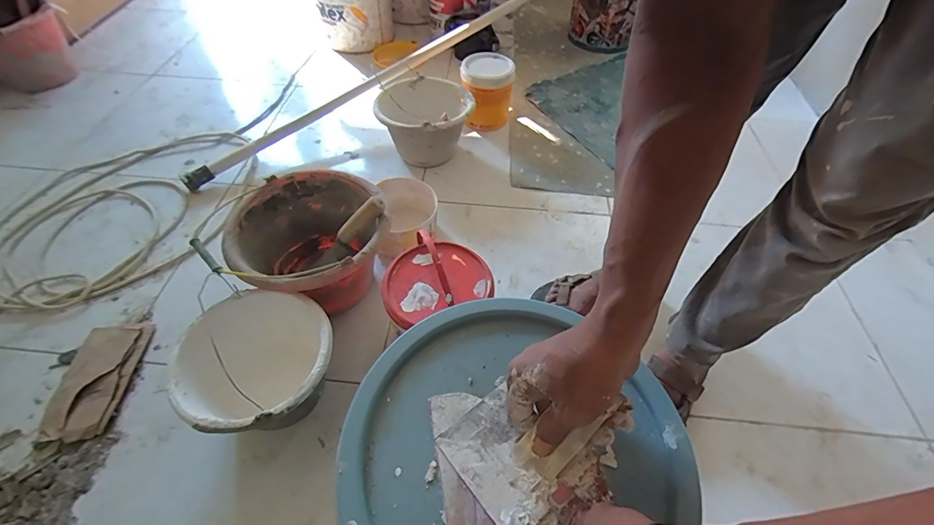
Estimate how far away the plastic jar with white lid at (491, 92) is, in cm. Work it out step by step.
Edges: (487, 52), (487, 131)
Real size ≈ 24.1 cm
Size in the image = 131 − 52 = 79 px
Focal length ≈ 410 px
Depth = focal length × real size ÷ size in the image = 410 × 24.1 ÷ 79 = 125.1 cm
